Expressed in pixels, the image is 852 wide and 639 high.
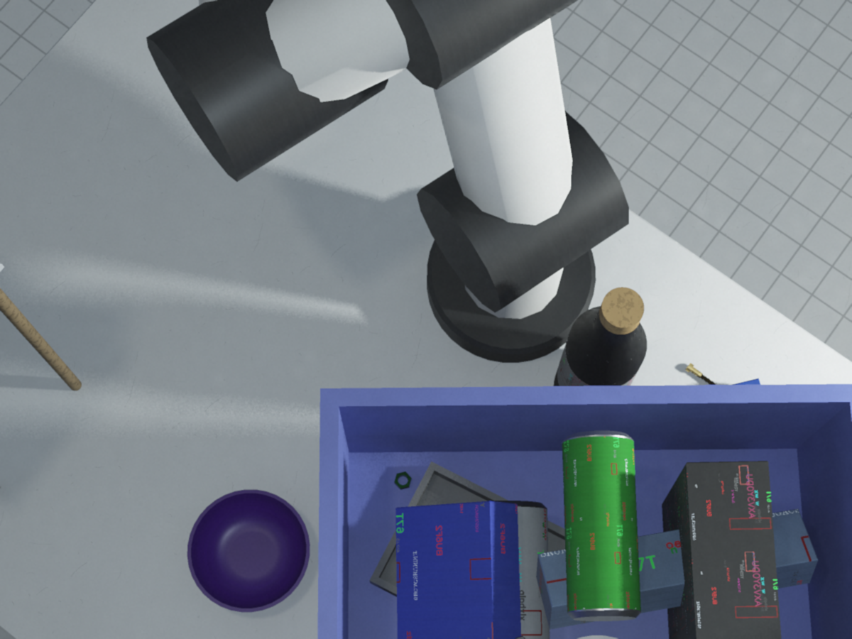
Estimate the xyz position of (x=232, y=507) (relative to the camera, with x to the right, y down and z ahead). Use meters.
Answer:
(-0.158, 0.153, 1.259)

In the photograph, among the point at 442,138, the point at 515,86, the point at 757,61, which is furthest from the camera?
the point at 757,61

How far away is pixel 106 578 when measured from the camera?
49.56 inches

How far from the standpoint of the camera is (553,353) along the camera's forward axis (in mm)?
1314

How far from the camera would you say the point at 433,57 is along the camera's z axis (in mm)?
904

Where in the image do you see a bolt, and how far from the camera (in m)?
(698, 373), 1.302 m

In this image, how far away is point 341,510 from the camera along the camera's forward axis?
1.148m

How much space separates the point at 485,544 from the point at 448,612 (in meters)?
0.059

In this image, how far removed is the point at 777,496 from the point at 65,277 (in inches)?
24.82

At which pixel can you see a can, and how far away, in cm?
(601, 527), 111.0 cm

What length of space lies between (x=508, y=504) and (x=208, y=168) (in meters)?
0.424

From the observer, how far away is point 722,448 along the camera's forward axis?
4.211 ft

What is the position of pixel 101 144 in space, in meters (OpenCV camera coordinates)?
(-0.287, -0.155, 1.367)

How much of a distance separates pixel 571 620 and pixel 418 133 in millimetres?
463

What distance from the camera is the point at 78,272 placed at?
1.333 m

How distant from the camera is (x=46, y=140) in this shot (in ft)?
4.489

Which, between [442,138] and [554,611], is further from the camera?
[442,138]

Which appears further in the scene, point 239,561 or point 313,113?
point 239,561

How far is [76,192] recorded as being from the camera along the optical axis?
4.444ft
